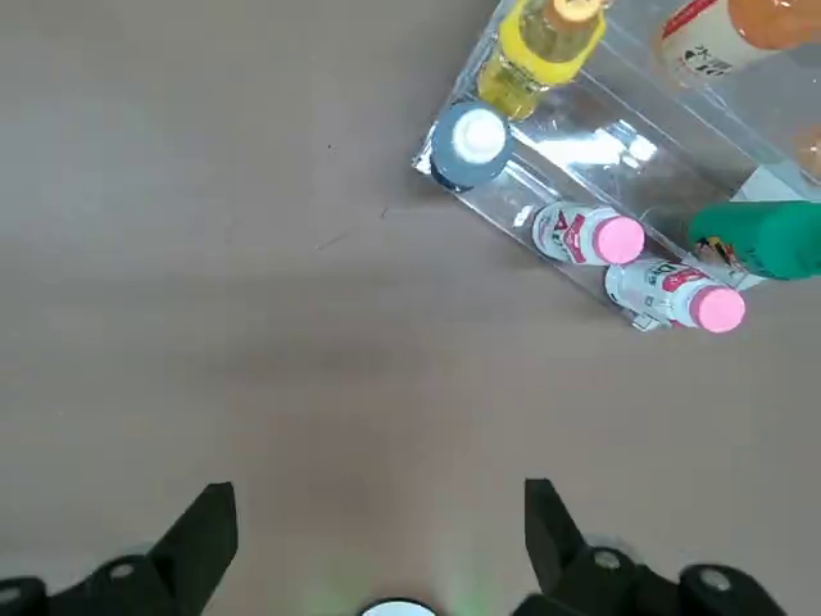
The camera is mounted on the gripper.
[INFO] gripper approach offset of the yellow bottle at (548, 37): 17.2 cm
[INFO] the yellow bottle at (548, 37) vert. offset from the gripper's centerline, wrist cam: up: 20.3 cm
[INFO] lateral correction for the yellow bottle at (548, 37): right
